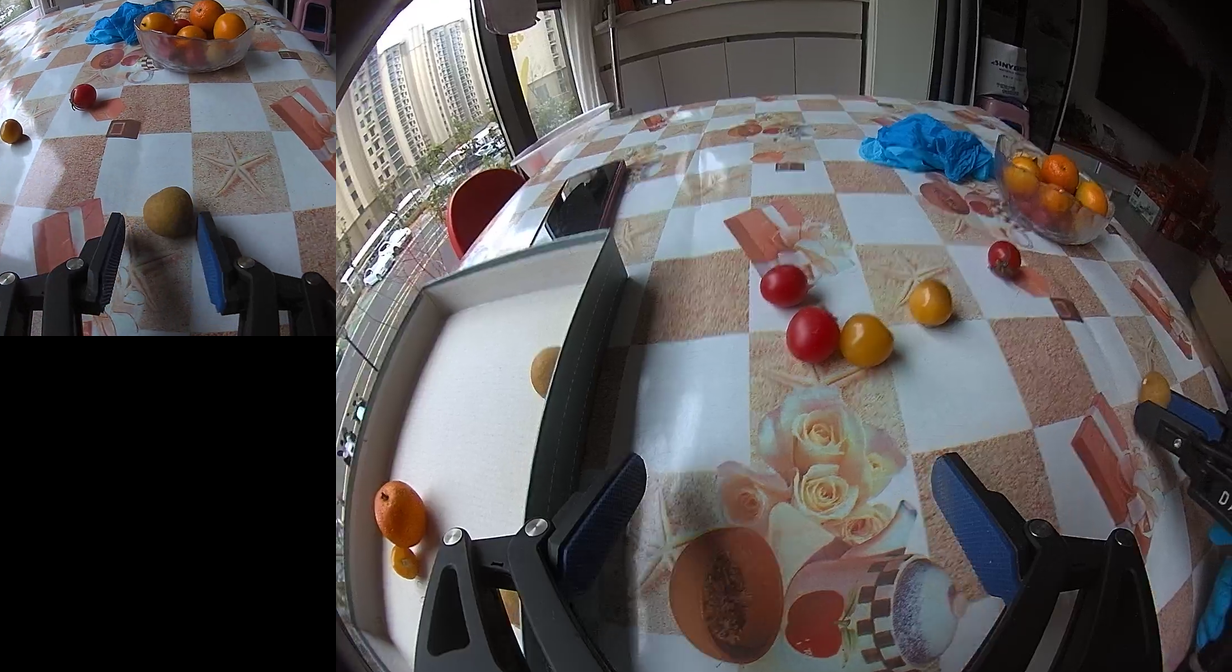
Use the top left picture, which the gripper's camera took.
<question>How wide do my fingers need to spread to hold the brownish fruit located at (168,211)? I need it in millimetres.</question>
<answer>27</answer>
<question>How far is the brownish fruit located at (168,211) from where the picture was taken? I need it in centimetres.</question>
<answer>11.4</answer>
